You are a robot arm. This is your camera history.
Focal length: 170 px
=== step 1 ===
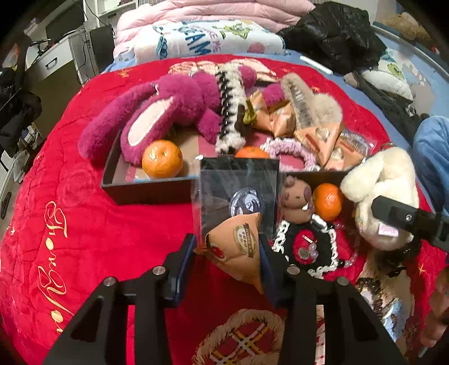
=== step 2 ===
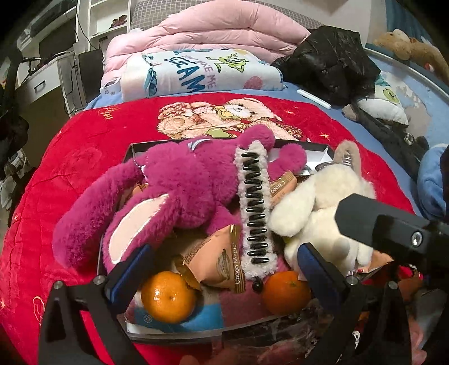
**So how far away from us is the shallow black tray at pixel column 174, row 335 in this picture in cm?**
9.3 cm

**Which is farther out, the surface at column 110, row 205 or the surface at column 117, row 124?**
the surface at column 117, row 124

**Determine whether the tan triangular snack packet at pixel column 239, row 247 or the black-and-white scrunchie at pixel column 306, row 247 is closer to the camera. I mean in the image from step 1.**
the tan triangular snack packet

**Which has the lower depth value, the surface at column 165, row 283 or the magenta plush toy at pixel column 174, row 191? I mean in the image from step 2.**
the surface at column 165, row 283

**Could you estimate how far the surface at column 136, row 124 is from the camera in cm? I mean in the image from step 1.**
15.4 cm

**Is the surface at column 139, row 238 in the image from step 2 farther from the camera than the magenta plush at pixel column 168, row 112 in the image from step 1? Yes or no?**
no

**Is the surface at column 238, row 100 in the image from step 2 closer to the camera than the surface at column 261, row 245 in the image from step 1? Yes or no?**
no

